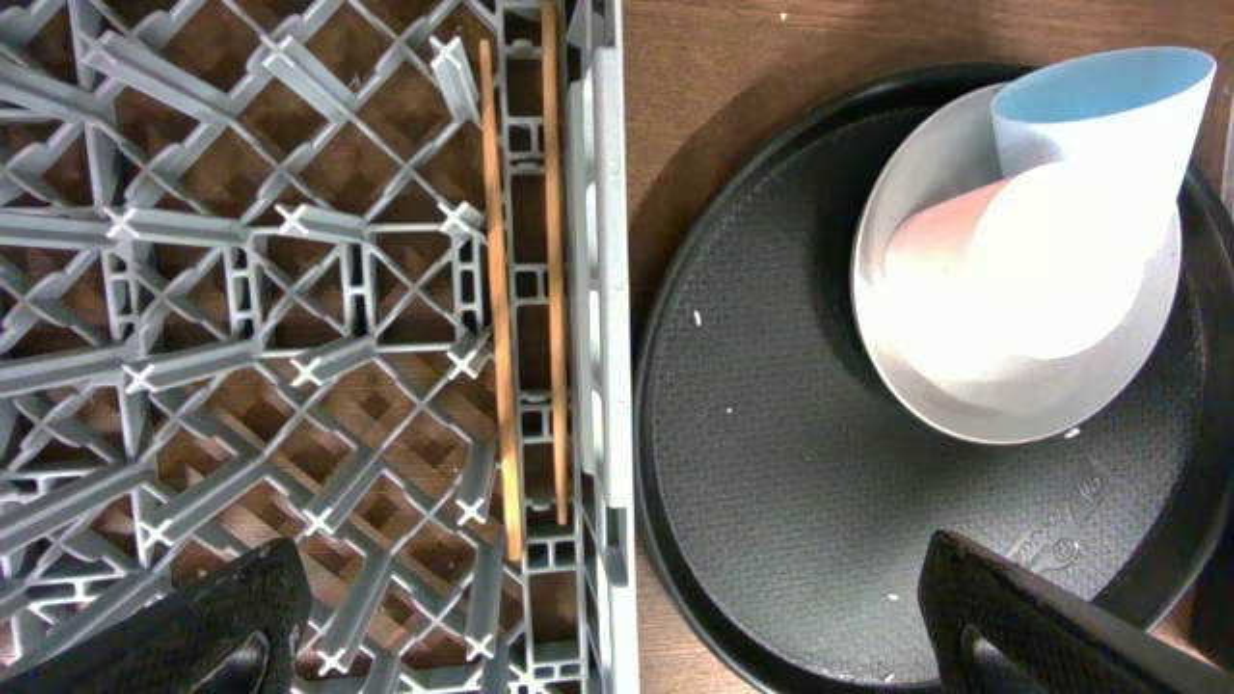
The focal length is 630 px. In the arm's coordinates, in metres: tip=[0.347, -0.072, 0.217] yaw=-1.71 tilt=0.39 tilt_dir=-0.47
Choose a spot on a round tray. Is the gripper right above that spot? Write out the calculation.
Round tray: at (803, 484)
Going straight down, the gripper lands at: (558, 379)
Error right in the picture ≈ 0.134 m
Error up in the picture ≈ -0.061 m
Picture right, in the arm's axes = (cos(yaw), sin(yaw)) = (cos(-1.71), sin(-1.71)) = (-0.139, -0.990)
Picture up, in the arm's axes = (-sin(yaw), cos(yaw)) = (0.990, -0.139)
Move = error right · picture right + error up · picture up = 0.134 · (-0.139, -0.990) + (-0.061) · (0.990, -0.139) = (-0.079, -0.124) m
Target = tip + move = (0.347, -0.072) + (-0.079, -0.124) = (0.268, -0.196) m
Length of the move = √((-0.079)² + (-0.124)²) = 0.147 m
Lined up (within 0.02 m)? 0.147 ≥ 0.02, so no
